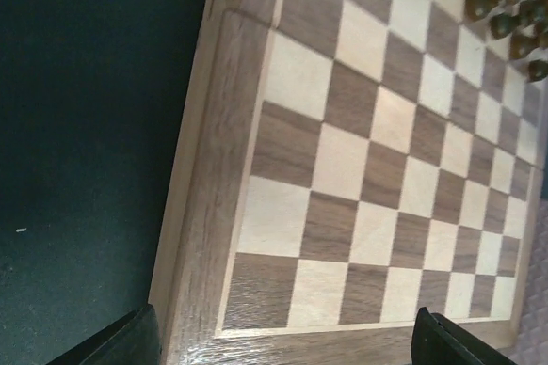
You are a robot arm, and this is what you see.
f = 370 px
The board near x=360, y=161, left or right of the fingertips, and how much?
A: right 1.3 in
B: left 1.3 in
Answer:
A
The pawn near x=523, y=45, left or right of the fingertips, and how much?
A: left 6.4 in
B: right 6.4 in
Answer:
B
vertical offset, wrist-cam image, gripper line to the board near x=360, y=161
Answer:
up 0.6 in
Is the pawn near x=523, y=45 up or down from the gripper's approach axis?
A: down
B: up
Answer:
B
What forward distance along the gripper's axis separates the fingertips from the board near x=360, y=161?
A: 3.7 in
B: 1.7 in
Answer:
A
